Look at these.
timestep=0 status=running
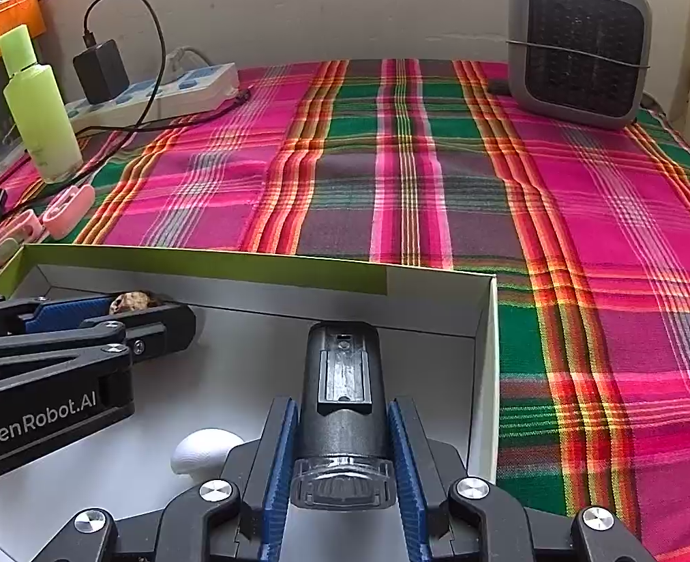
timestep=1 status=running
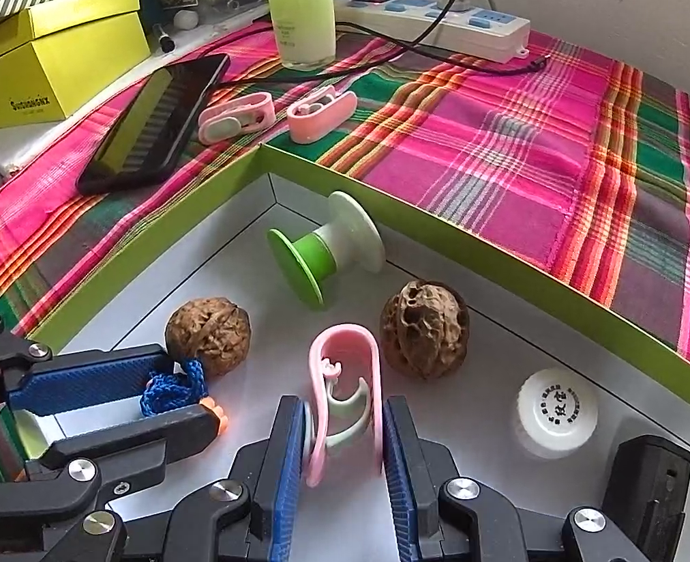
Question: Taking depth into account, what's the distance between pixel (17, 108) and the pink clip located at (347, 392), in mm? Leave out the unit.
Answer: 489

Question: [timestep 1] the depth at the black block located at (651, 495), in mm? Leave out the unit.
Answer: 83

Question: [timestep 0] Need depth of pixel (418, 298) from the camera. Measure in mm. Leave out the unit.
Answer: 151

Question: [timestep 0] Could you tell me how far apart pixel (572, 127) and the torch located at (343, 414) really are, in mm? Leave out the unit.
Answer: 306

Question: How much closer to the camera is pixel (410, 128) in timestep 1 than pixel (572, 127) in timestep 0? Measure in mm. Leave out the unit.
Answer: 58

